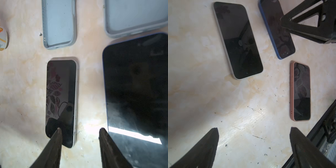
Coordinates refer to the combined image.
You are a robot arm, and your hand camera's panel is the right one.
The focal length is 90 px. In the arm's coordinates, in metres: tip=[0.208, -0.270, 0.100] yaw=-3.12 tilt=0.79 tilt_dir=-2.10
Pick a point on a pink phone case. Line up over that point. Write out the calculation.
Pink phone case: pixel (300, 92)
Where the gripper would land: (230, 117)
Offset right in the image ≈ 0.194 m
Offset up in the image ≈ 0.050 m
Image right, in the arm's axes = (cos(yaw), sin(yaw)) = (cos(-3.12), sin(-3.12)) = (-1.000, -0.022)
Image up, in the arm's axes = (-sin(yaw), cos(yaw)) = (0.022, -1.000)
Move = offset right × image right + offset up × image up = 0.194 × (-1.000, -0.022) + 0.050 × (0.022, -1.000) = (-0.193, -0.054) m
New position = tip + move = (0.208, -0.270) + (-0.193, -0.054) = (0.015, -0.324) m
Length of the move = √((-0.193)² + (-0.054)²) = 0.200 m
Lined up to begin with (within 0.02 m)? 0.200 ≥ 0.02, so no
